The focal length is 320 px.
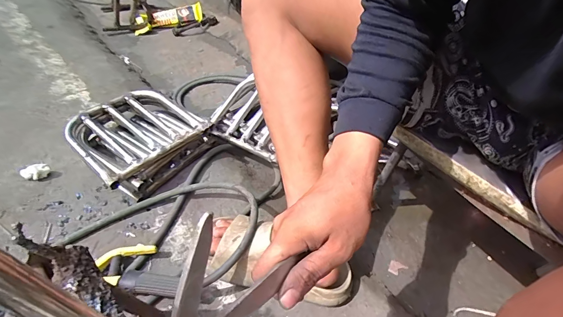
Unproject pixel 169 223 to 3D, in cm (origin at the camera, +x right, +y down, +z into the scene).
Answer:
(-22.8, 13.3, 64.6)

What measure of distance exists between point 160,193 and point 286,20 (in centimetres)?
45.2

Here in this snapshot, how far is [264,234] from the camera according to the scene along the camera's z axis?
0.532 meters

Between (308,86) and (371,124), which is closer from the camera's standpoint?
(371,124)

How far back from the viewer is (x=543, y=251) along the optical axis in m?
0.455

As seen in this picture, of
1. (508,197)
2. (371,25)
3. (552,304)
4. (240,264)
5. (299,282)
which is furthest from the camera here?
(240,264)

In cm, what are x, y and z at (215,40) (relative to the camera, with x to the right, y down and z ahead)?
(-28.0, -50.0, 134.1)

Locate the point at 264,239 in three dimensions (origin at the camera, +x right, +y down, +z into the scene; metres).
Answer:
(-0.029, 0.135, 0.530)

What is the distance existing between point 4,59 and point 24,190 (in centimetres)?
63.8

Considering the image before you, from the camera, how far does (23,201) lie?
0.666m

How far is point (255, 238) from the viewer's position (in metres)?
0.535

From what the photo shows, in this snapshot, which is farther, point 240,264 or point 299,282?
point 240,264

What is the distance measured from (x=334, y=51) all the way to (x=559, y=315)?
411 mm

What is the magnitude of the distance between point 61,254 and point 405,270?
61.8cm

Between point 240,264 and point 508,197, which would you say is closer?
point 508,197

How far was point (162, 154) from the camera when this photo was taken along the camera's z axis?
68.5 cm

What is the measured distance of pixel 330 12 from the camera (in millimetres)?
451

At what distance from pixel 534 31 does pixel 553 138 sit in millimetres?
187

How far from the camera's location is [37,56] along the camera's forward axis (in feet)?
3.503

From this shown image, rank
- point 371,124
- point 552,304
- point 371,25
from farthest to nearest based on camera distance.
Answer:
1. point 371,25
2. point 371,124
3. point 552,304

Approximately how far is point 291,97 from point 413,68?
0.616 ft

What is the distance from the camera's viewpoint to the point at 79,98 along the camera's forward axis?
921 mm

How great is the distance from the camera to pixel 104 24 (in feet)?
4.557
